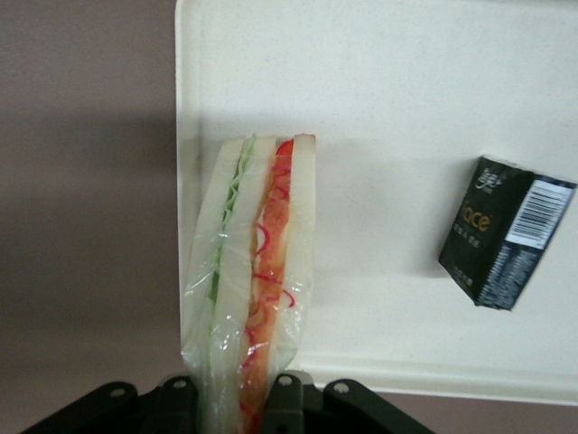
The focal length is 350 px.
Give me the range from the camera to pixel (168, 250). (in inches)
I'd say 9.5 in.

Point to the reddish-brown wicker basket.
I don't see the reddish-brown wicker basket anywhere in the frame.

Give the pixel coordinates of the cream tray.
(389, 108)

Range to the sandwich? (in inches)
Looks like 4.8 in.

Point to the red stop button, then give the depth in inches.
There isn't a red stop button in this view.

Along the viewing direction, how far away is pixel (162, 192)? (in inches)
About 9.0 in.

